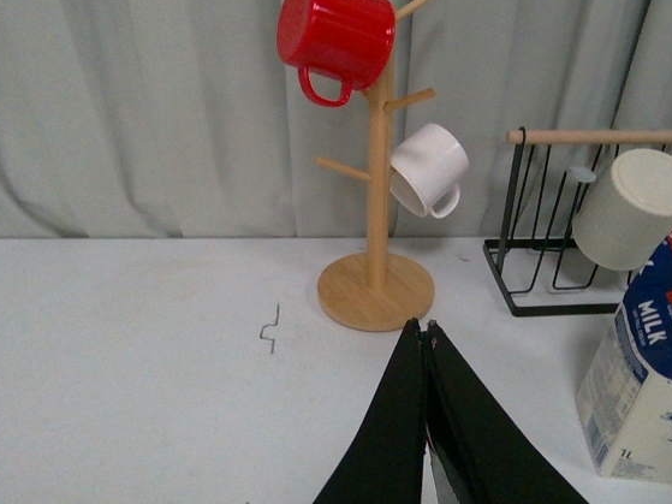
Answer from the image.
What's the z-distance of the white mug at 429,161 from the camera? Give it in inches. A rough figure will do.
18 inches
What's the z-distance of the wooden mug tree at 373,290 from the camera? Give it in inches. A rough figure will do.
20 inches
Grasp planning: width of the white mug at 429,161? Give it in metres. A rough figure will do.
0.08 metres
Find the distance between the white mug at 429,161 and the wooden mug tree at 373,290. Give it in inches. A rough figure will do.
6 inches
